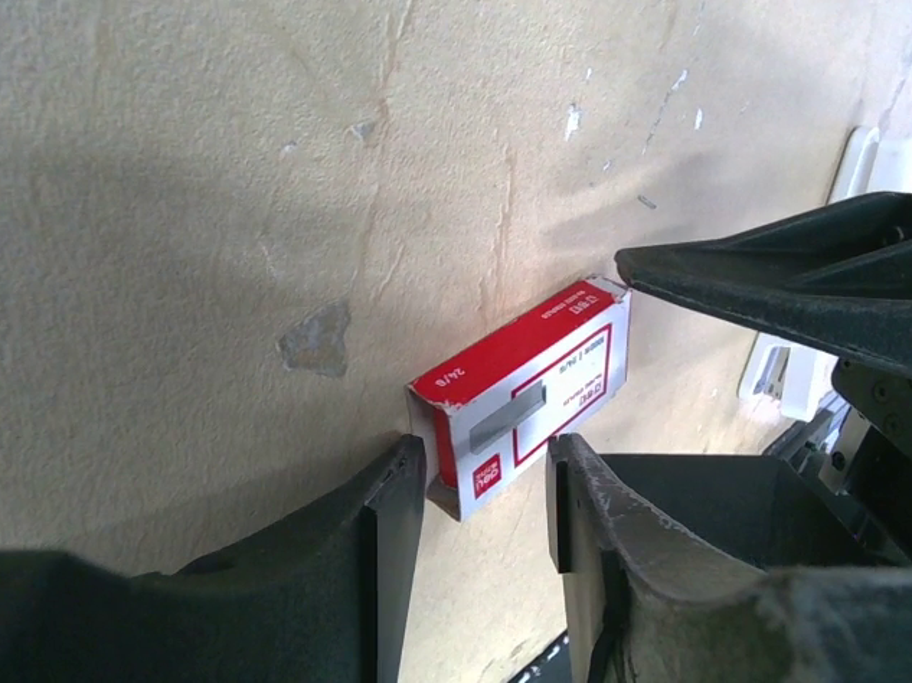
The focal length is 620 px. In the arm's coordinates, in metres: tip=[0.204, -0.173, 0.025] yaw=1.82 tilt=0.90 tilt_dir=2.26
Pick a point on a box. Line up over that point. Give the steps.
Box: at (536, 376)
Going straight down, the gripper lands at: (479, 439)
Offset right in the picture ~ 0.021 m
Offset up in the picture ~ 0.008 m
Picture right, in the arm's axes = (cos(yaw), sin(yaw)) = (cos(1.82), sin(1.82)) = (-0.247, 0.969)
Picture up, in the arm's axes = (-sin(yaw), cos(yaw)) = (-0.969, -0.247)
Move = offset right * picture right + offset up * picture up = 0.021 * (-0.247, 0.969) + 0.008 * (-0.969, -0.247) = (-0.013, 0.018) m
Goal = tip + move = (0.204, -0.173) + (-0.013, 0.018) = (0.191, -0.155) m
Length of the move = sqrt((-0.013)**2 + 0.018**2) = 0.022 m
Lined up before moving (within 0.02 m)? 0.022 >= 0.02, so no
